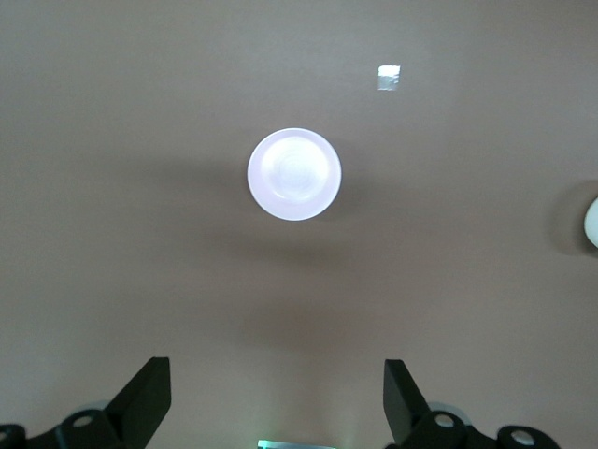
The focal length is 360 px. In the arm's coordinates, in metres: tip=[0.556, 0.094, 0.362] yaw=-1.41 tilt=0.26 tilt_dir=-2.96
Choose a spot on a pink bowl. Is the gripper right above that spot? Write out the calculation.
Pink bowl: pixel (294, 174)
Where the gripper would land: (292, 182)
Offset right in the image ≈ 0.003 m
Offset up in the image ≈ 0.012 m
Image right, in the arm's axes = (cos(yaw), sin(yaw)) = (cos(-1.41), sin(-1.41)) = (0.160, -0.987)
Image up, in the arm's axes = (-sin(yaw), cos(yaw)) = (0.987, 0.160)
Move = offset right × image right + offset up × image up = 0.003 × (0.160, -0.987) + 0.012 × (0.987, 0.160) = (0.012, -0.001) m
Goal = tip + move = (0.556, 0.094) + (0.012, -0.001) = (0.568, 0.093) m
Length of the move = √(0.012² + (-0.001)²) = 0.012 m
Lined up (within 0.02 m)? 0.012 < 0.02, so yes
